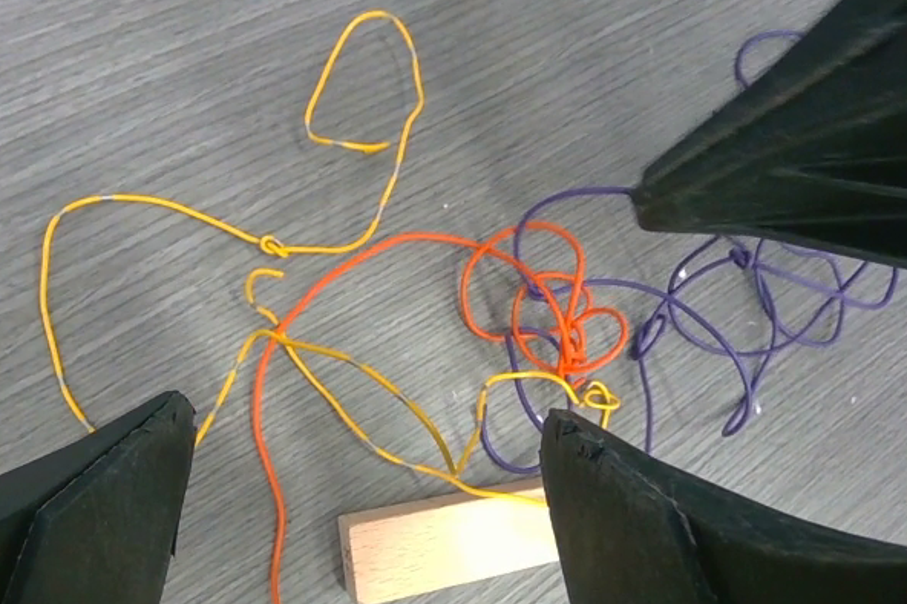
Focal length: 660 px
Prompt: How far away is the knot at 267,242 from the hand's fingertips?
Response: The knot at 267,242 is 0.075 m away.

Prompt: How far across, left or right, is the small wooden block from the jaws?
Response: Approximately 0.020 m to the right.

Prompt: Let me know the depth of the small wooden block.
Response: Around 0.197 m.

